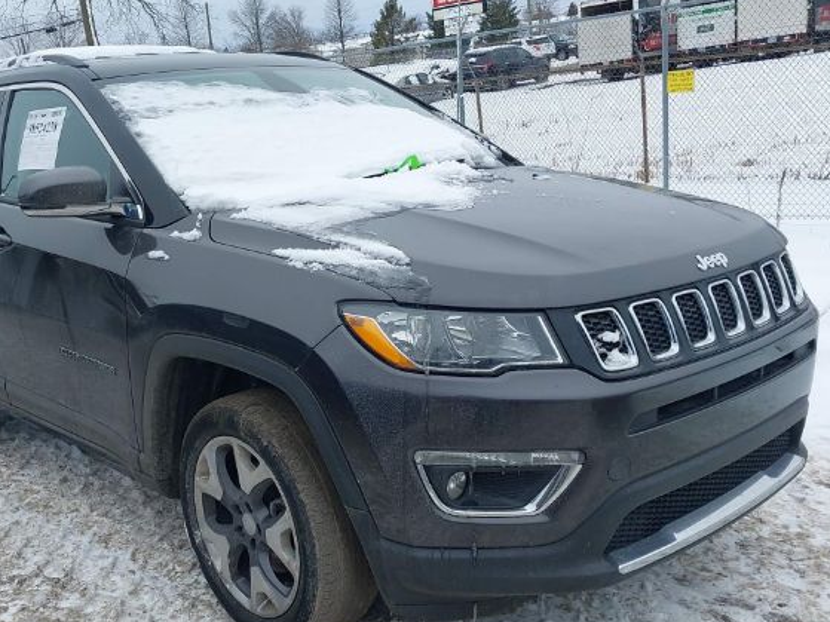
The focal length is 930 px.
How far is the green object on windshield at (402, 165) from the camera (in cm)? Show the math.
Opposite edges: (382, 176), (426, 164)
Physical size ≈ 16.8 cm
Size in pixels = √((426 - 382)² + (176 - 164)²) = 46 px
Distance = focal length × physical size / size in pixels = 930 × 16.8 / 46 = 339.7 cm
